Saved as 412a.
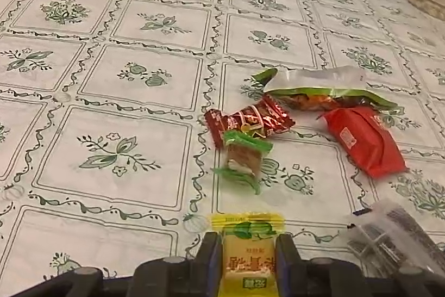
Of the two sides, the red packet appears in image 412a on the right.
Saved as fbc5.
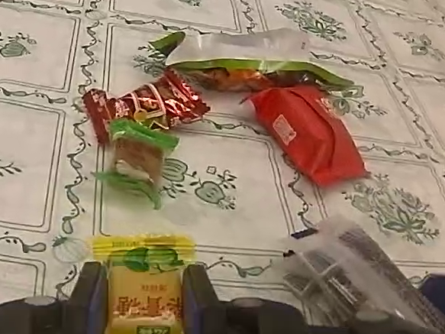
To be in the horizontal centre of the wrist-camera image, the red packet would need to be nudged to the left.
